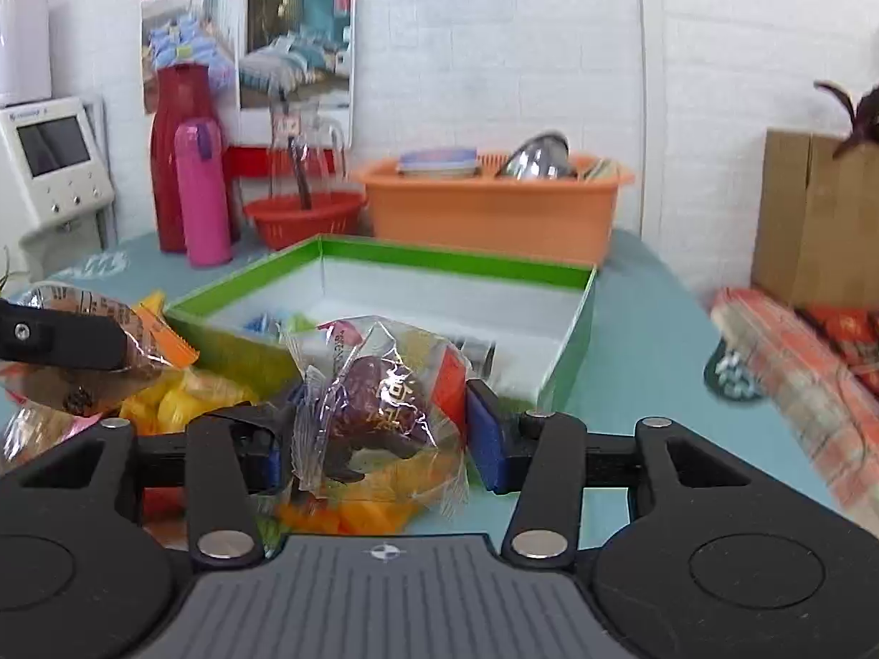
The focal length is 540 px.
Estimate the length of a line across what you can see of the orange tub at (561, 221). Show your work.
True size ≈ 27.1 cm
Edge pixels: (366, 190), (613, 216)
Size in pixels = √((613 − 366)² + (216 − 190)²) = 248 px
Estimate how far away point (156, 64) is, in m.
0.817
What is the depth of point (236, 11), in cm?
76.4
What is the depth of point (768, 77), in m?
0.632
